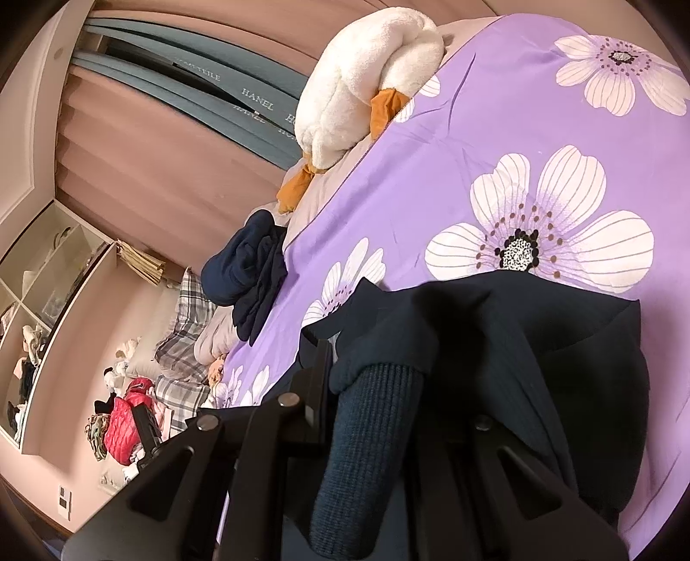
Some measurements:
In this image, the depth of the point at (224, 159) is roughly 43.9 inches.
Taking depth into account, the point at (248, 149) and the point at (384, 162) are 36.7 inches apart.
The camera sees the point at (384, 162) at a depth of 17.4 inches.
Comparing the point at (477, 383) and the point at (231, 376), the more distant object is the point at (231, 376).
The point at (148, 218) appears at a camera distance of 51.4 inches.
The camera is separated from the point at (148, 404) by 31.8 inches.
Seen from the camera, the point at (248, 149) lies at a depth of 42.6 inches.
